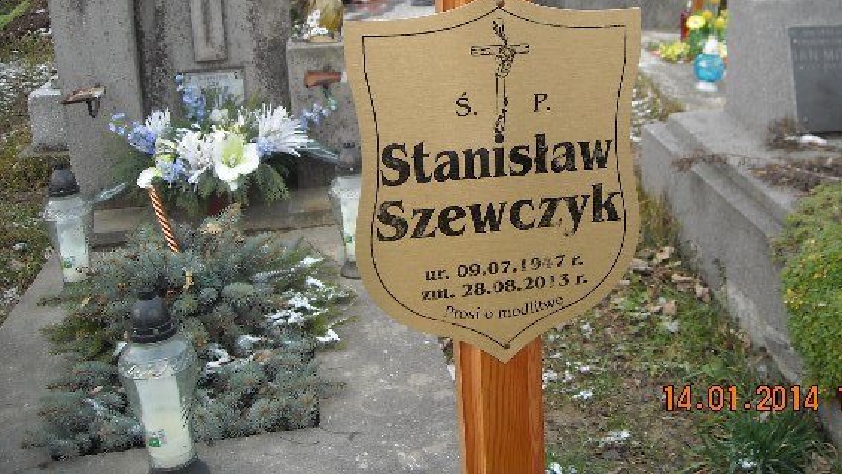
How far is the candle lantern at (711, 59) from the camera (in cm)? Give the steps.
Edge pixels: (709, 34), (709, 91)
True size ≈ 28.4 cm
Apparent size = 91 − 34 = 57 px
Focal length ≈ 960 px
Distance from the camera = focal length × true size / apparent size = 960 × 28.4 / 57 = 478.3 cm
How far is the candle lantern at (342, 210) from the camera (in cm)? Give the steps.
Edge pixels: (345, 142), (344, 277)
True size ≈ 31.5 cm
Apparent size = √((345 − 344)² + (277 − 142)²) = 135 px
Distance from the camera = focal length × true size / apparent size = 960 × 31.5 / 135 = 224.0 cm
